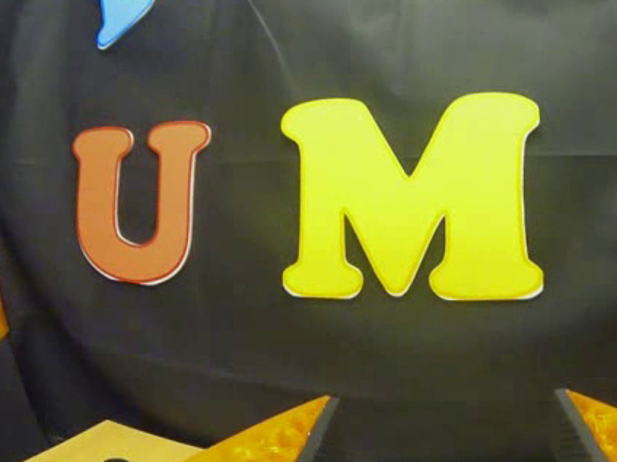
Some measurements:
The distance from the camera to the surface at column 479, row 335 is 576 mm.
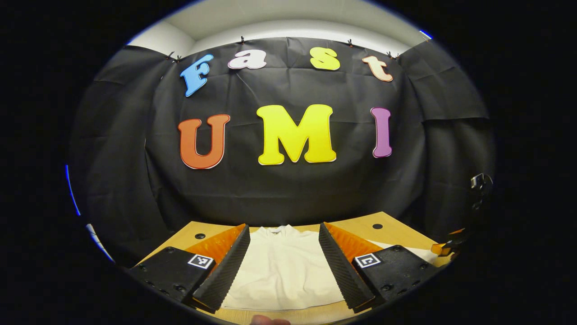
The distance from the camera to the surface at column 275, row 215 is 632 mm.
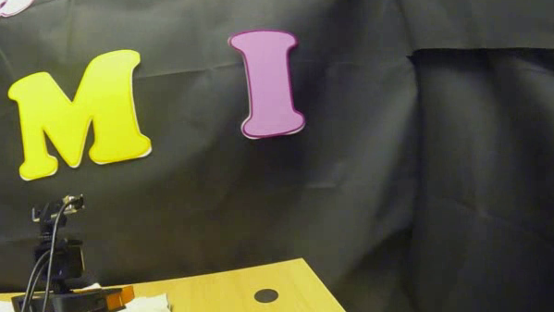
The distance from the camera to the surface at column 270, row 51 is 717 mm.
